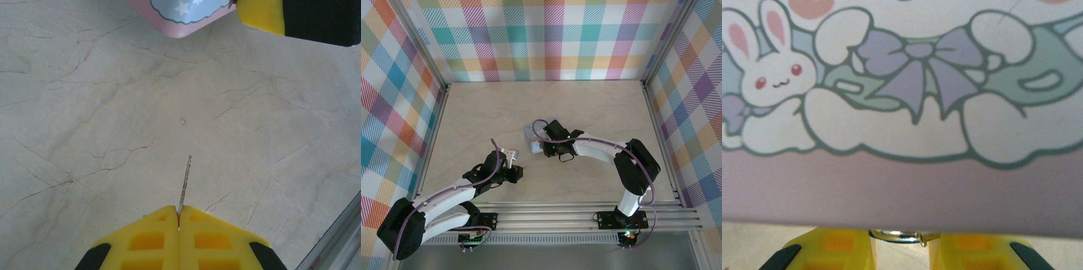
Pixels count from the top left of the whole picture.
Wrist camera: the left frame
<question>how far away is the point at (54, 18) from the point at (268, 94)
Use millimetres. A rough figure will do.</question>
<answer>199</answer>
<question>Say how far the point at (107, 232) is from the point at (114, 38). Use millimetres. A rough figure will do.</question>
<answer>129</answer>
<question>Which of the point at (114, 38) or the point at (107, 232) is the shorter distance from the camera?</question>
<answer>point at (107, 232)</answer>
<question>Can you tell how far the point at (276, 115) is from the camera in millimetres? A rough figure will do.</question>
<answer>233</answer>
